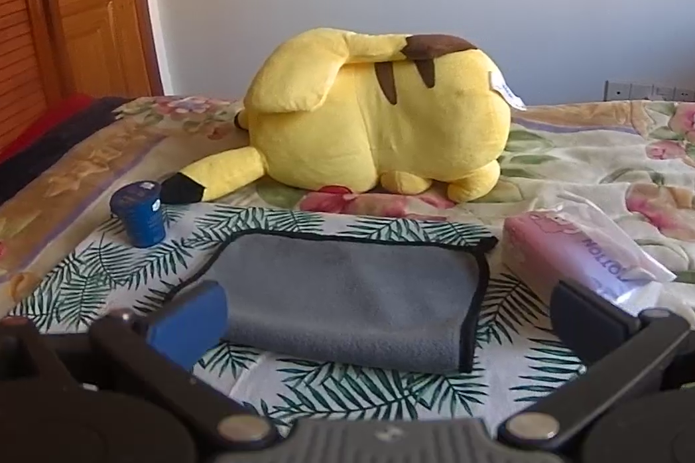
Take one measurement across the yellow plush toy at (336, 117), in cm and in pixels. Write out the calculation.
True span ≈ 21.5 cm
Endpoints: (336, 30), (336, 185)
Apparent span = 185 − 30 = 155 px
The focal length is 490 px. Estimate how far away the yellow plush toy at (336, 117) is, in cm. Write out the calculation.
Depth = focal length × true span ÷ apparent span = 490 × 21.5 ÷ 155 = 68.0 cm
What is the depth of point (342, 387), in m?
0.36
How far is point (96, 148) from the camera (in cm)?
77.4
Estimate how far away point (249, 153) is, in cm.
66.8
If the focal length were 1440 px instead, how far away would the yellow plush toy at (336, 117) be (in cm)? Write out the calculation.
Depth = focal length × true span ÷ apparent span = 1440 × 21.5 ÷ 155 = 199.7 cm
